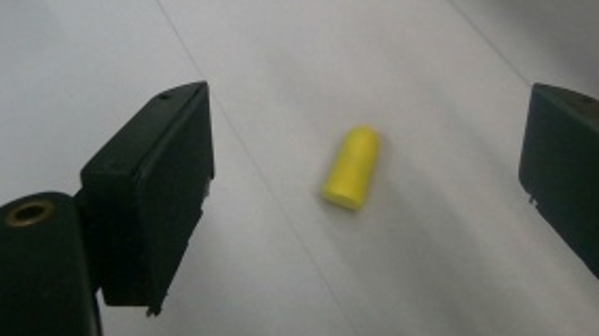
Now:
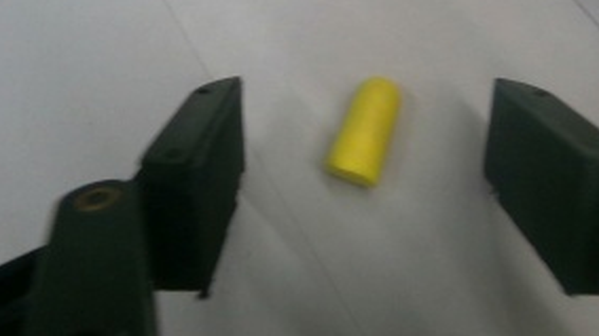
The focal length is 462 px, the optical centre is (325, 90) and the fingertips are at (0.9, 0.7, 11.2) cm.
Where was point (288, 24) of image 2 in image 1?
[293, 85]
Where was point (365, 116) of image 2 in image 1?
[353, 154]
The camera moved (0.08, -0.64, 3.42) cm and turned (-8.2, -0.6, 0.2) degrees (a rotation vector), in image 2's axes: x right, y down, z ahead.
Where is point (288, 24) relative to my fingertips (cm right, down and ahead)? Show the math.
Match in image 1: (293, 85)
Lens distortion: small
Corrected for the turn = (293, 85) rotated by (8.2, 0.6, -0.2) degrees = (297, 18)
Parallax in x = 297 - 288 = 9 px, too small to triangulate
Estimated depth ≈ 12.3 cm
Right of the camera = (x - centre x) · depth / focal length = (288 - 325) · 12.3 / 462 = -1.0 cm
Down from the camera = (y - centre y) · depth / focal length = (24 - 90) · 12.3 / 462 = -1.8 cm
From the fingertips = (right, down, depth) - fingertips = (-1.0, -1.8, 12.3) - (0.9, 0.7, 11.2) = (-1.9, -2.5, 1.1) cm
Is that point where the fingertips would close? no
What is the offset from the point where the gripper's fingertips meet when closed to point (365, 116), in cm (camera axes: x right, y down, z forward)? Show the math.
Match in image 1: (353, 154)
Lens distortion: small
Corrected for the turn = (353, 154) rotated by (8.2, 0.6, -0.2) degrees = (358, 87)
Parallax in y = 87 - 116 = -29 px
Pixels from centre = 87 - 90 = -3 px
Depth = (focal length · move down - pixels from centre · move ahead) / parallax = (462 · (-0.64) - (-3) · 3.42) / (-29) = (-295.68 - (-10.26)) / (-29) = -285.42 / (-29) = 9.8 cm
Right of the camera = (x - centre x) · depth / focal length = (365 - 325) · 9.8 / 462 = 0.8 cm
Down from the camera = (y - centre y) · depth / focal length = (116 - 90) · 9.8 / 462 = 0.6 cm
From the fingertips = (right, down, depth) - fingertips = (0.8, 0.6, 9.8) - (0.9, 0.7, 11.2) = (-0.1, -0.1, -1.4) cm
Is that point where the fingertips would close? yes
